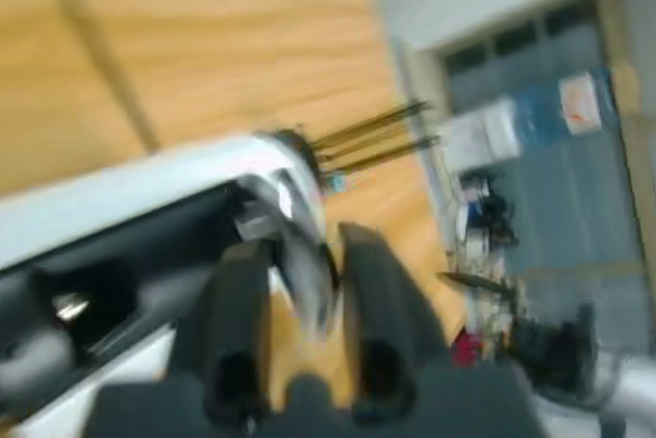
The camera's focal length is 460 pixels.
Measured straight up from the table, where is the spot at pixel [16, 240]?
It's 202 millimetres up.
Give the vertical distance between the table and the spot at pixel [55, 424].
It's 201 millimetres up.
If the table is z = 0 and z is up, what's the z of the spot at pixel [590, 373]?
Its height is 310 millimetres.
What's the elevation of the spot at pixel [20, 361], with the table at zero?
Its height is 199 millimetres.
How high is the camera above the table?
The camera is at 378 millimetres.
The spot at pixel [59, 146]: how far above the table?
It's 0 millimetres up.
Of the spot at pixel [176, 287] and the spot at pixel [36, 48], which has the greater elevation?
It's the spot at pixel [176, 287].
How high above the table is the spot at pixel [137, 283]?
It's 203 millimetres up.
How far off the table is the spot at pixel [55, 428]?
Its height is 200 millimetres.
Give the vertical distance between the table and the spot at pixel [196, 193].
It's 208 millimetres up.
